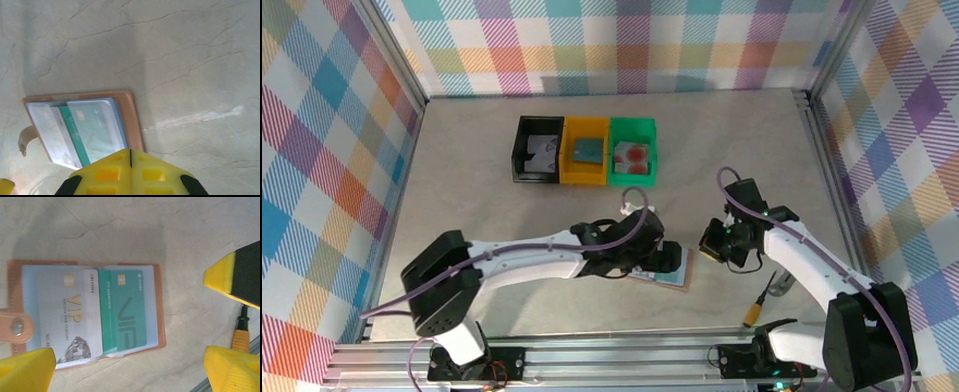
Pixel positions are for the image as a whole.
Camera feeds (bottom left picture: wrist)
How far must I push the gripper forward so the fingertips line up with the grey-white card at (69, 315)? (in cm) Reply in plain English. The along-axis distance from the fingertips to the grey-white card at (69, 315) works out to 5.7 centimeters.
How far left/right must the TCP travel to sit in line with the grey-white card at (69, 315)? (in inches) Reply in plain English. The side-to-side move that centers the gripper on the grey-white card at (69, 315) is 2.2 inches to the left.
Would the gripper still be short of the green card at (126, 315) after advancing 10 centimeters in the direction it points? nope
